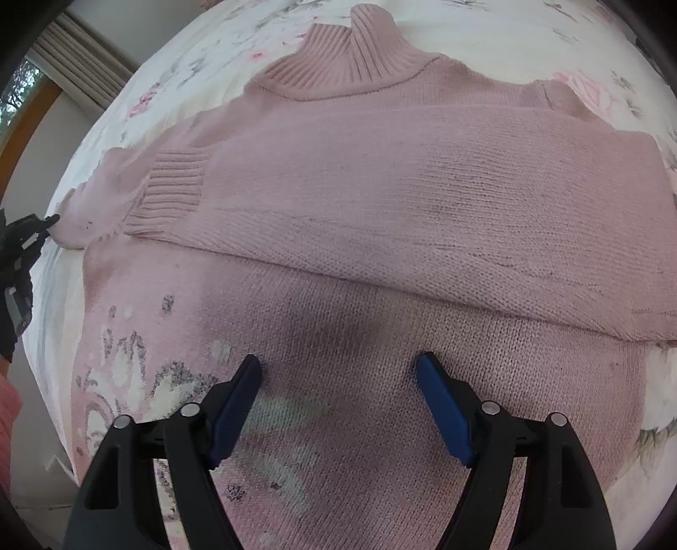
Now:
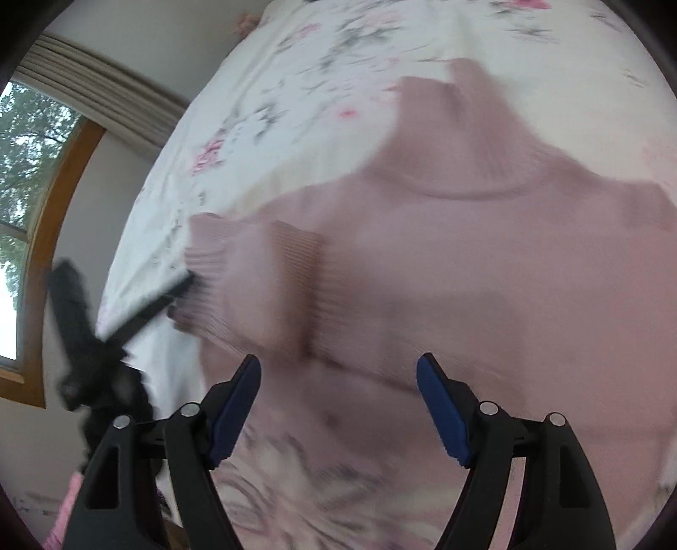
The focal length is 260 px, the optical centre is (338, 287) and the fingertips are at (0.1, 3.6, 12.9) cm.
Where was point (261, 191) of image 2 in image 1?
[167, 121]
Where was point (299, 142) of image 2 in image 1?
[208, 80]
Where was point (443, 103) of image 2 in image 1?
[339, 41]
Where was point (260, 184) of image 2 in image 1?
[169, 116]
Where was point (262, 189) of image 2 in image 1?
[169, 119]
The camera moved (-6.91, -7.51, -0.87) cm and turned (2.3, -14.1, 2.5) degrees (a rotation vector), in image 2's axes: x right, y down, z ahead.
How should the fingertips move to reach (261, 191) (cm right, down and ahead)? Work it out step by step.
Match in image 1: (167, 121)
Lens distortion: too large to triangulate
Depth by eye ~ 28.5 cm
Right of the camera ~ -9.2 cm
Down from the camera ~ -11.4 cm
Offset = (right, down, depth) - fingertips = (-9.2, -11.4, 28.5) - (0.1, 3.6, 12.9) = (-9.3, -15.0, 15.6) cm
If I closed now, would that point be between the fingertips? no
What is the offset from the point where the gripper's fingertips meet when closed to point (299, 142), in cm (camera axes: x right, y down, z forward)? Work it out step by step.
Match in image 1: (208, 80)
Lens distortion: too large to triangulate
Depth by eye ~ 27.7 cm
Right of the camera ~ -4.7 cm
Down from the camera ~ -17.6 cm
Offset = (right, down, depth) - fingertips = (-4.7, -17.6, 27.7) - (0.1, 3.6, 12.9) = (-4.8, -21.2, 14.8) cm
If I closed now, would that point be between the fingertips? no
